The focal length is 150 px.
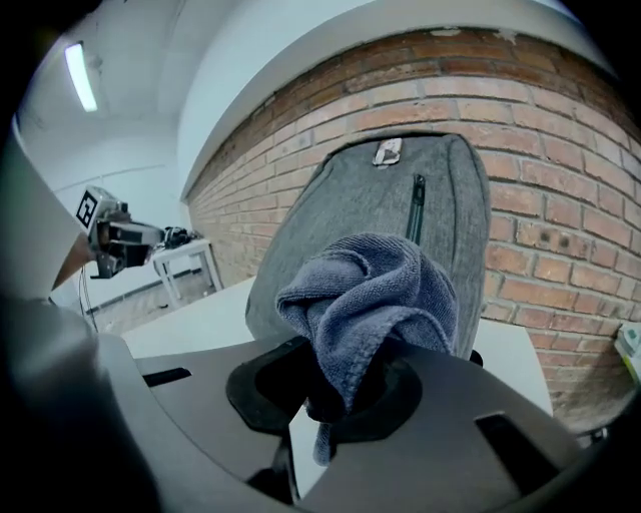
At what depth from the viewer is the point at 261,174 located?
54.8cm

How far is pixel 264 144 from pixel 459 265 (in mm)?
687

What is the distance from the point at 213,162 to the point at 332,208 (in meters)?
1.243

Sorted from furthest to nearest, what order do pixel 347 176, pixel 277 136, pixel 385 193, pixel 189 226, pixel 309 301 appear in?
pixel 189 226, pixel 277 136, pixel 347 176, pixel 385 193, pixel 309 301

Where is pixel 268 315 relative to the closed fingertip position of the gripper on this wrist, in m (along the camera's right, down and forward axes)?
(-0.064, 0.018, 0.061)

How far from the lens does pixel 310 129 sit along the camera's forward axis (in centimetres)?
36.7

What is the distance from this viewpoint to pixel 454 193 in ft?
0.376

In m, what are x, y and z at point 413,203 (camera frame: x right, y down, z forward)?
(0.079, -0.048, 0.127)

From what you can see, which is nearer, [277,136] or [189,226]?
[277,136]

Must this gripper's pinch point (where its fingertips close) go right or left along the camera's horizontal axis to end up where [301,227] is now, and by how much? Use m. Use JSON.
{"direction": "left", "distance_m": 0.028}

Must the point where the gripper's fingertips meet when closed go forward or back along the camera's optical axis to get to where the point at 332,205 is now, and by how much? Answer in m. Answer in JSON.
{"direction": "forward", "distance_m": 0.092}

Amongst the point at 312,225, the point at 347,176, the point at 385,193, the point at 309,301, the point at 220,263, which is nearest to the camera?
the point at 309,301

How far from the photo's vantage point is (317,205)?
0.712ft

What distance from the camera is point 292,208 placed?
0.830 feet

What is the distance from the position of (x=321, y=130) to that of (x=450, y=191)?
39.2cm

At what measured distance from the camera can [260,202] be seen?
59.7 cm

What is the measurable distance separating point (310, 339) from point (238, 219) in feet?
2.879

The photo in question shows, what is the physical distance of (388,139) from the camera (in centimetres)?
22.3

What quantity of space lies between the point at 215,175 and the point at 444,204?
1300 millimetres

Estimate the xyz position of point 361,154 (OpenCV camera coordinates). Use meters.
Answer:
(0.062, -0.189, 0.253)

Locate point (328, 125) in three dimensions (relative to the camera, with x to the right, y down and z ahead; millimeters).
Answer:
(-1, -347, 335)

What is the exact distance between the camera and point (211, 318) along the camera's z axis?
0.305 meters

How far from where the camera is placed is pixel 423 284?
0.080 meters

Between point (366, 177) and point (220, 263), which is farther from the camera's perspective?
point (220, 263)

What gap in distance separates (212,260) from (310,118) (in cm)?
159.9

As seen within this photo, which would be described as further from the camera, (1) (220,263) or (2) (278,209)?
(1) (220,263)

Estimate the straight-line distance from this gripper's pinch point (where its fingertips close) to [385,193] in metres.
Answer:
0.151
